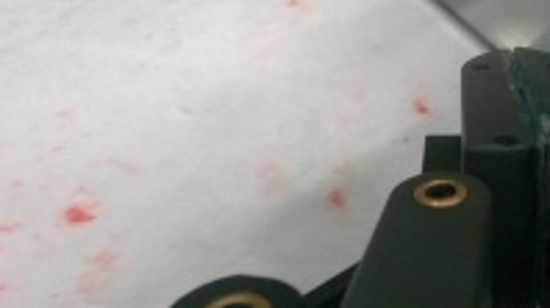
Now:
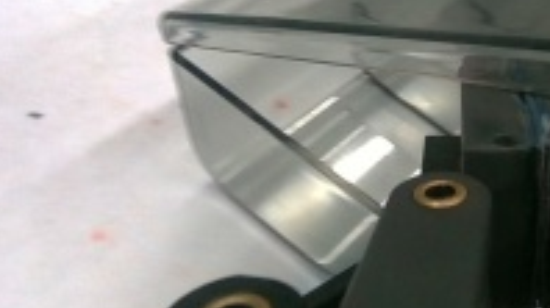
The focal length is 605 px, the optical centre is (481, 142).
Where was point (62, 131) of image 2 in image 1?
out of view
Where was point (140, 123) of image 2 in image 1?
out of view
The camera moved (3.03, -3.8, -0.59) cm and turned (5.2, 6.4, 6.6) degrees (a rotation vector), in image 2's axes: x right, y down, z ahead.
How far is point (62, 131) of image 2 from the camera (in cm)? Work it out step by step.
Same point in image 1: out of view, so can't triangulate
Depth by eye ~ 16.4 cm
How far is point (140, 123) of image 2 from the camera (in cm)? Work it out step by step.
Same point in image 1: out of view, so can't triangulate
Depth by eye ~ 17.1 cm
